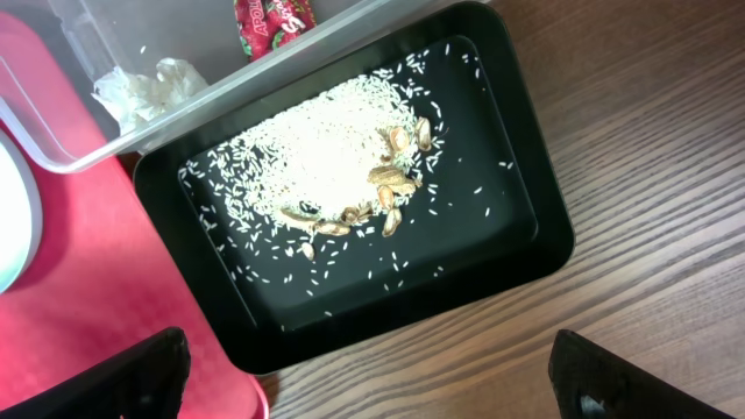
jaw tip to the black tray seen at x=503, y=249 distance (cm) = 22.7
